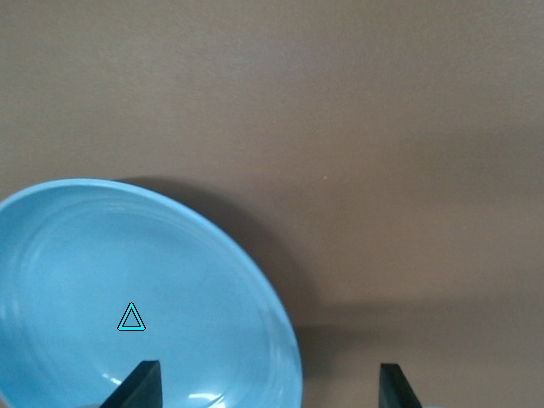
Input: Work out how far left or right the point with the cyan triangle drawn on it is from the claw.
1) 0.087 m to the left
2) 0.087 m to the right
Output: 1
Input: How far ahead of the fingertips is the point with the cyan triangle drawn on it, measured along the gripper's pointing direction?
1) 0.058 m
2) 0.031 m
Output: 1
